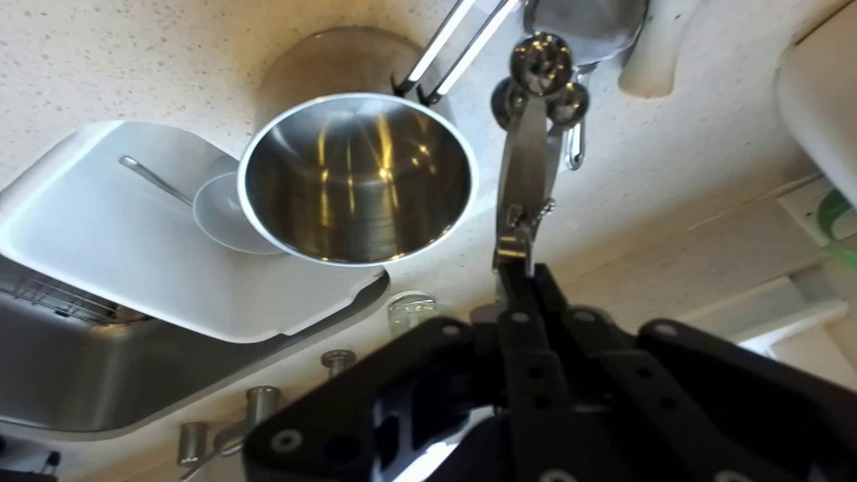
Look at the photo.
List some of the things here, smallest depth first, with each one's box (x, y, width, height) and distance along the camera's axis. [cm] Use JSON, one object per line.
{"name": "white plastic handle", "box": [619, 0, 85, 98], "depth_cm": 39.8}
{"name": "white container", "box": [775, 3, 82, 203], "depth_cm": 42.1}
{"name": "stainless steel pot", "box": [238, 27, 239, 239], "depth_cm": 45.1}
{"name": "white container", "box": [0, 122, 384, 221], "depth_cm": 59.9}
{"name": "metal wire rack", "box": [0, 256, 151, 69], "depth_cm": 81.3}
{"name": "metal sink", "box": [0, 258, 389, 174], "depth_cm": 88.0}

